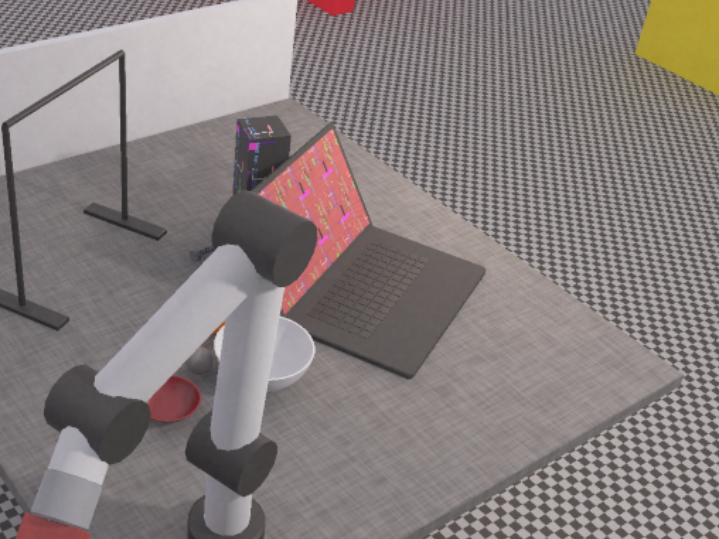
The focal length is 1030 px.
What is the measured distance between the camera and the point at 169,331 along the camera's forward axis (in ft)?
3.444

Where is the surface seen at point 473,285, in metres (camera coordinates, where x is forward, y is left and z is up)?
(1.819, -0.198, -0.027)

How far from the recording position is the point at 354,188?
189.1 cm

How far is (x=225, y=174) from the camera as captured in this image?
203.5 cm

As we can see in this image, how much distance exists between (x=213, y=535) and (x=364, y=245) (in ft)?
2.391

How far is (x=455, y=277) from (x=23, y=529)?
993 millimetres

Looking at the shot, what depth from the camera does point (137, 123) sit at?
83.34 inches

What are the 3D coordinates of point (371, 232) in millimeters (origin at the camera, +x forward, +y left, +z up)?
(1911, -22, 68)

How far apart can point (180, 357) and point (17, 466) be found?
456 mm

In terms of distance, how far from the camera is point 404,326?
1703mm

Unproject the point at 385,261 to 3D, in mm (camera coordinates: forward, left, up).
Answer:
(1843, -46, 15)

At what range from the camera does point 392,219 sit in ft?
6.483

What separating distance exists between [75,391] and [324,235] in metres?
0.802

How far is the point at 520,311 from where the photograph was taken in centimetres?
179.3

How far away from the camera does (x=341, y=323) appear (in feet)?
5.536

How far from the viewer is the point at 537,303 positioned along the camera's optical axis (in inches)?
71.59
